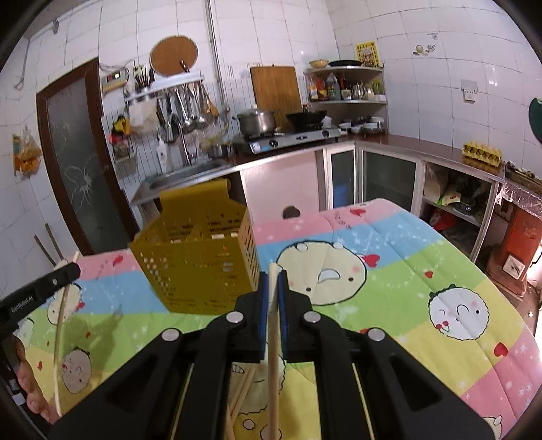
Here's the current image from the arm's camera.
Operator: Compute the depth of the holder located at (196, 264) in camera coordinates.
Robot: Depth: 22.7 cm.
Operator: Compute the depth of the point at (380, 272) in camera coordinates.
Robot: Depth: 27.6 cm.
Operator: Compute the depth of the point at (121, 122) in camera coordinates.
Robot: Depth: 95.9 cm.
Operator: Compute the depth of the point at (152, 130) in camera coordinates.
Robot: Depth: 118.4 cm.
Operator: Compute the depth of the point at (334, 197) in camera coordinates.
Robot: Depth: 150.6 cm.
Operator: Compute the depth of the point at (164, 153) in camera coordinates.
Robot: Depth: 128.1 cm.
